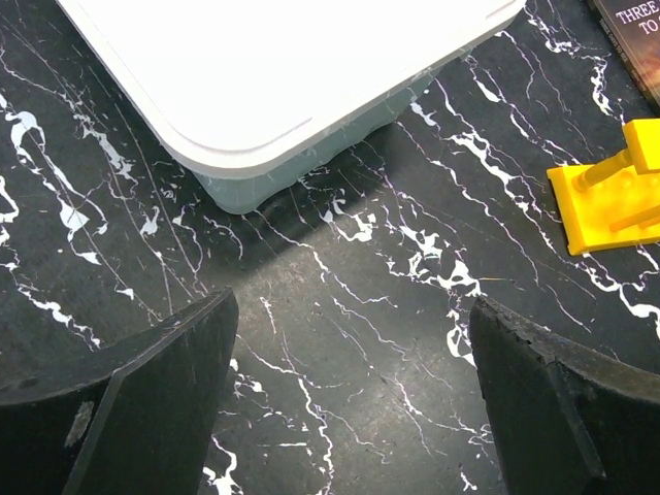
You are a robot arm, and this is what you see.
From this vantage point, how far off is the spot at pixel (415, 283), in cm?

33.8 cm.

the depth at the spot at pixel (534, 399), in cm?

9.2 cm.

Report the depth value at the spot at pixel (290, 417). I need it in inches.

11.7 in.

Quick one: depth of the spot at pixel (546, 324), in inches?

13.7 in.

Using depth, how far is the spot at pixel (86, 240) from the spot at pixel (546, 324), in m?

0.345 m.

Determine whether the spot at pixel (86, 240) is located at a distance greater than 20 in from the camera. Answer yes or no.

No.

